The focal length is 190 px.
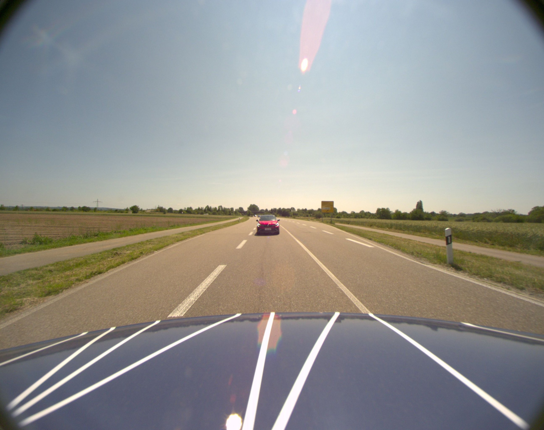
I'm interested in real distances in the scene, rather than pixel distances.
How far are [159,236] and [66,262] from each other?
8.64 m

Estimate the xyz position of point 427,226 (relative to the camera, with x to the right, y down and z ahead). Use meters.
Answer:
(16.36, 0.98, 20.24)

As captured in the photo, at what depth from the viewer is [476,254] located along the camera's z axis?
33.0 feet

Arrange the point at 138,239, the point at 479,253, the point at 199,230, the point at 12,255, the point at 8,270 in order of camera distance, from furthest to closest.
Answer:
the point at 199,230, the point at 138,239, the point at 479,253, the point at 12,255, the point at 8,270

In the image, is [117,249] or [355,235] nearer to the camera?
[117,249]

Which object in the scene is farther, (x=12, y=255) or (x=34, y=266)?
(x=12, y=255)

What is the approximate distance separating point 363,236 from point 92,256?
1543cm

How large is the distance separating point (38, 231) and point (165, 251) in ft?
78.6

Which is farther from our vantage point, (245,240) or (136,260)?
(245,240)

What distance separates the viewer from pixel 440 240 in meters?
16.1

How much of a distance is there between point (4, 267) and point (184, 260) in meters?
5.85

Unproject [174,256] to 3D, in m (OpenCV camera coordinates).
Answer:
(-4.21, 1.66, 8.19)

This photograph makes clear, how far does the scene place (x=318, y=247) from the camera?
9.47 meters

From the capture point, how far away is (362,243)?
10.5 m

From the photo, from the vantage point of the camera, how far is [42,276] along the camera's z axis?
5611 mm

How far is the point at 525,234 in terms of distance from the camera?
11.6 metres

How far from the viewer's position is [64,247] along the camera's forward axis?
1000cm

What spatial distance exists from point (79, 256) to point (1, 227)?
2987 centimetres

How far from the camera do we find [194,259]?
7.53 metres

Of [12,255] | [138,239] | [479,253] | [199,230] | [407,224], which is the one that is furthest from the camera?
[407,224]

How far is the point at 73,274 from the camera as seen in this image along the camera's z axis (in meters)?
5.92

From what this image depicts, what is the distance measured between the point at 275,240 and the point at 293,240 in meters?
1.14

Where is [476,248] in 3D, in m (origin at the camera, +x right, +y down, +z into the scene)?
(13.18, 2.02, 12.40)
